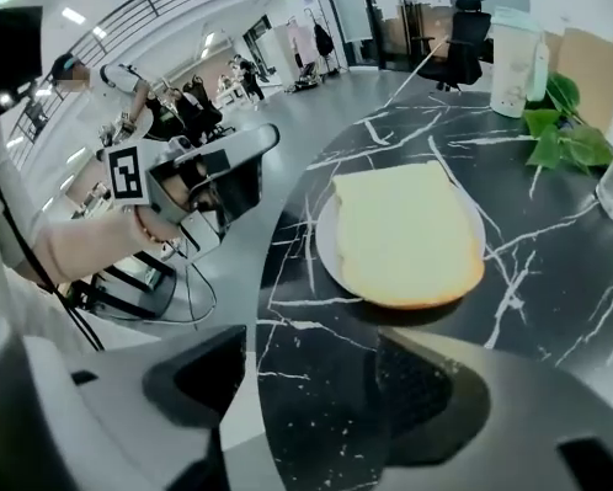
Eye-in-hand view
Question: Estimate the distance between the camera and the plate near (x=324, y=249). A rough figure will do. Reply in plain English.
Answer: Roughly 17 cm.

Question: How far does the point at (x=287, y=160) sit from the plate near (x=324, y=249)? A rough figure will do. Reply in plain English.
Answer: Best guess: 170 cm.

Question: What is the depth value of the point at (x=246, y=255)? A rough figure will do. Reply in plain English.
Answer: 120 cm.

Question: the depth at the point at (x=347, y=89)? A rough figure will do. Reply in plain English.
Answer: Somewhere near 228 cm.

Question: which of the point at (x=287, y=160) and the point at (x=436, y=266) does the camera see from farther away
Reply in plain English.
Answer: My answer is the point at (x=287, y=160).

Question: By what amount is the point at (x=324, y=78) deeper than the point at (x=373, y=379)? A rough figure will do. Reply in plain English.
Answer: The gap is 286 cm.

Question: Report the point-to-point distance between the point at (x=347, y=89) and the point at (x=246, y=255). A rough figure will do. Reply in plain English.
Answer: Around 287 cm, point to point.

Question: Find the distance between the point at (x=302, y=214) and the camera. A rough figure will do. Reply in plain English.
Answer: Maybe 22 cm.

